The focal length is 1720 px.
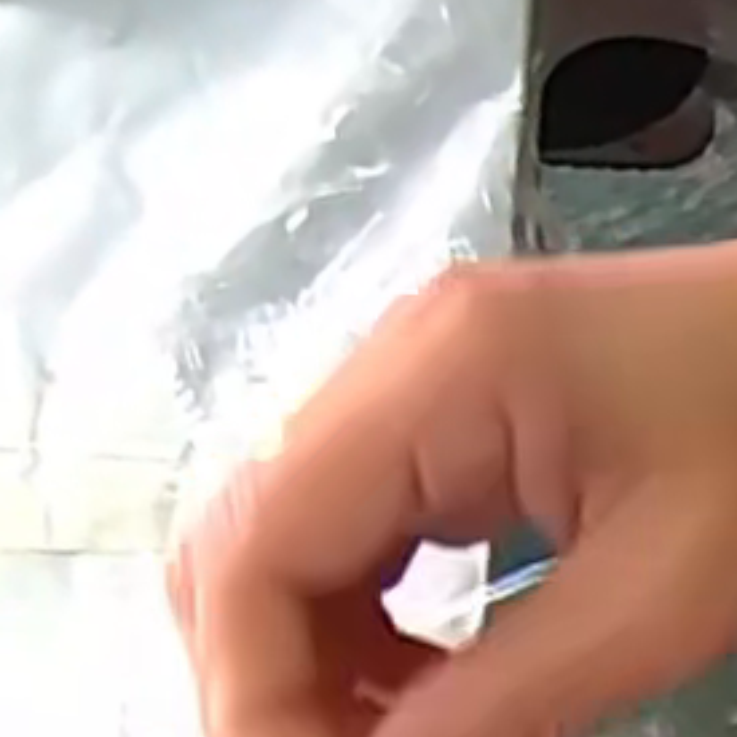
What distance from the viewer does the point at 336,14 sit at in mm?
492

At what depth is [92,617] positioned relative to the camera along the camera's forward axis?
39.1 cm

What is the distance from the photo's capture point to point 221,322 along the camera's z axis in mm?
434

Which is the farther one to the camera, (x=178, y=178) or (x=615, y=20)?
(x=615, y=20)

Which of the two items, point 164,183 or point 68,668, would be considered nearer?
point 68,668

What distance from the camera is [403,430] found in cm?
24.6

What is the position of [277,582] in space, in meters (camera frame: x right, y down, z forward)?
(-0.013, 0.030, 0.247)

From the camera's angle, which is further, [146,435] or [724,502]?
[146,435]

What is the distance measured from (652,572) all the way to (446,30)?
267 millimetres

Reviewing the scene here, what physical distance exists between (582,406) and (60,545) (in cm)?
19.1

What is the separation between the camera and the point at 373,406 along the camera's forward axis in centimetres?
24.6

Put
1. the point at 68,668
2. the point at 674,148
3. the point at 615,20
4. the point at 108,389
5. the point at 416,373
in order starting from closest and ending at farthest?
1. the point at 416,373
2. the point at 68,668
3. the point at 108,389
4. the point at 615,20
5. the point at 674,148

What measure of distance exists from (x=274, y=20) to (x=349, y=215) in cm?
8.2

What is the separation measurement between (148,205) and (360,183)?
0.187 feet

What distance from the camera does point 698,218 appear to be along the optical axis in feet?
4.546

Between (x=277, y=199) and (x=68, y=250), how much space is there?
5.7cm

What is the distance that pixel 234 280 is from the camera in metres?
0.439

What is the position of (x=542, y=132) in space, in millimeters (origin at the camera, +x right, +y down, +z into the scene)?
(115, -156, 1124)

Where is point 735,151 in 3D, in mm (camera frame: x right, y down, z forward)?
(300, -177, 1382)

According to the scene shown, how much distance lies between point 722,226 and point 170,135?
97.0 cm

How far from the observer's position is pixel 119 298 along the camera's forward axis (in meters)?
0.440

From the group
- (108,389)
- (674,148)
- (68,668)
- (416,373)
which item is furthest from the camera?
(674,148)

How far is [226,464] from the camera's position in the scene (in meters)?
0.415
